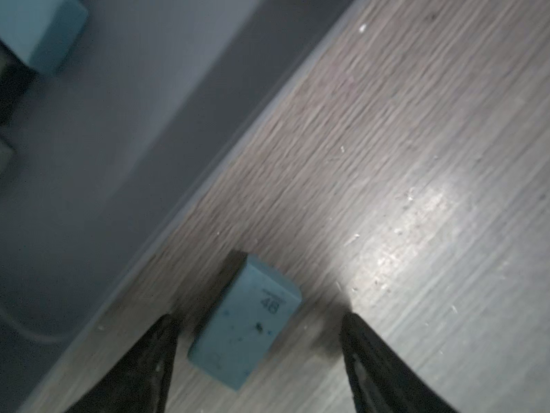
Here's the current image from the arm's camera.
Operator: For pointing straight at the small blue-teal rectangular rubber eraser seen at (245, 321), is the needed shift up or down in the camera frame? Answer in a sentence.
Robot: In my own camera frame, to point at the small blue-teal rectangular rubber eraser seen at (245, 321) I have to go up.
